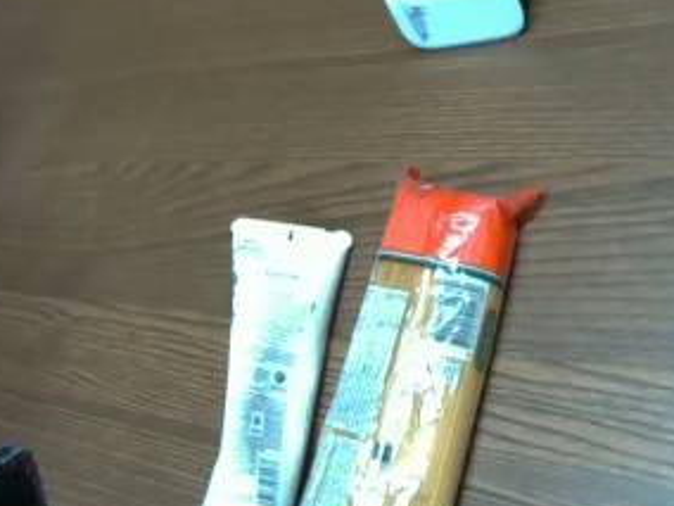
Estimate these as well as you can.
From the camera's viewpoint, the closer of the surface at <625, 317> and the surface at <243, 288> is the surface at <625, 317>.
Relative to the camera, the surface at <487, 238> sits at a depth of 421 millimetres.
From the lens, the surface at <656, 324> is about 388 millimetres away.
